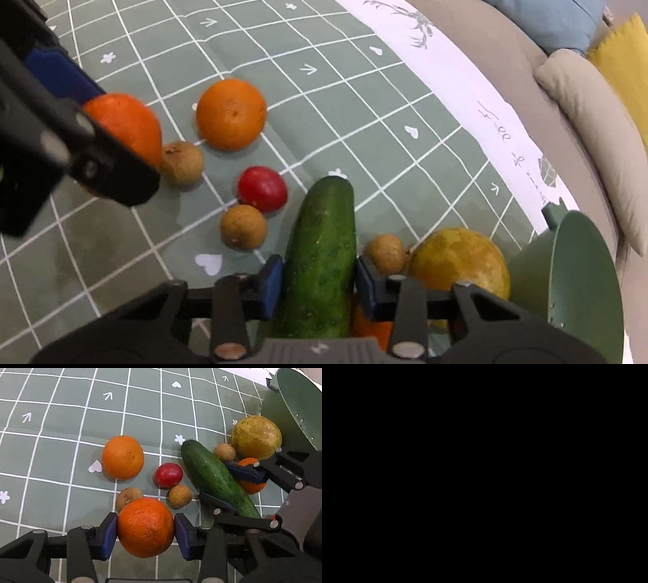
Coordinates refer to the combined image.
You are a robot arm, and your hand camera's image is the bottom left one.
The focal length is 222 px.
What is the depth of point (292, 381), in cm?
32.5
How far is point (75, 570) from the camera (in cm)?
6.8
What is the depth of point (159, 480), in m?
0.234
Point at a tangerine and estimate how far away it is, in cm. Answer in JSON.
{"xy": [145, 527], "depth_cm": 13.2}
